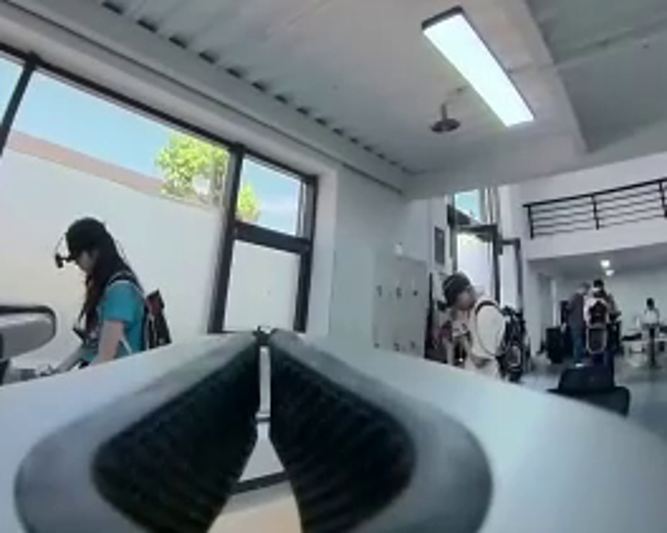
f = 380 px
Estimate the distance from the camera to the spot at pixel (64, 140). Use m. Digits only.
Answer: 1.87
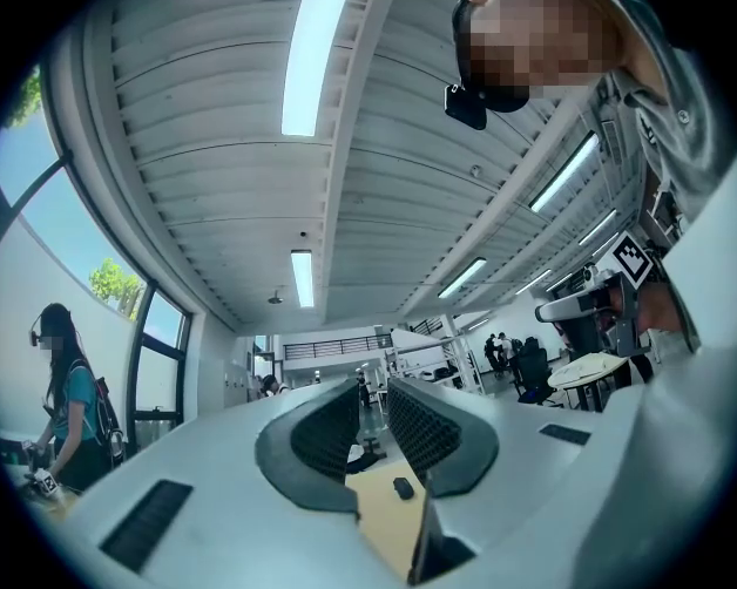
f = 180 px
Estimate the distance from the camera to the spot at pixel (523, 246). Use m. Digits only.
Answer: 2.76
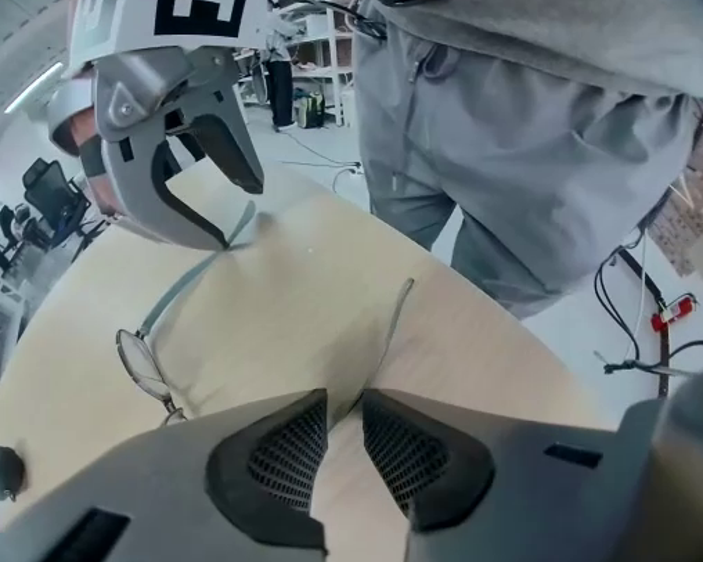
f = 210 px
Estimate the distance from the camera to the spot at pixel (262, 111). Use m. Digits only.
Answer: 2.62
